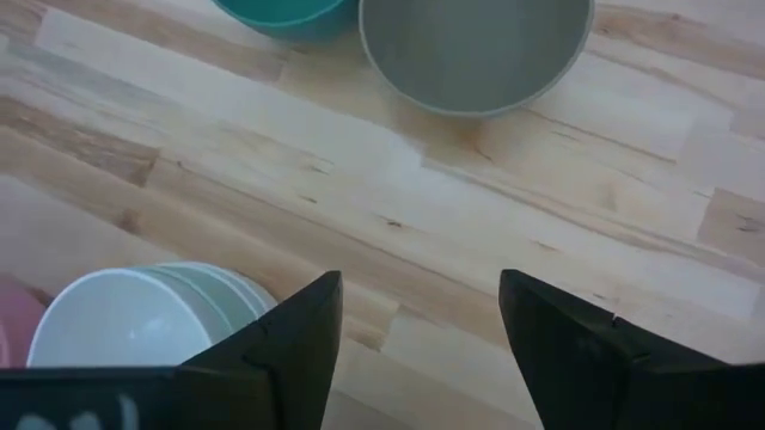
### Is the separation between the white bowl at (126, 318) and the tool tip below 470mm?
yes

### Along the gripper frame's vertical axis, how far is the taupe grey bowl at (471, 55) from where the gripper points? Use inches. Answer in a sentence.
For the arm to point straight at the taupe grey bowl at (471, 55), its up/down shift in the tool frame is 2.7in up.

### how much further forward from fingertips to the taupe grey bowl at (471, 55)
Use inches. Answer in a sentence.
Counting only the direction the gripper points, the taupe grey bowl at (471, 55) is ahead of the jaw tips by 8.9in.

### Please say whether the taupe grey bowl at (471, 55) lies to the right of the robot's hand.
yes

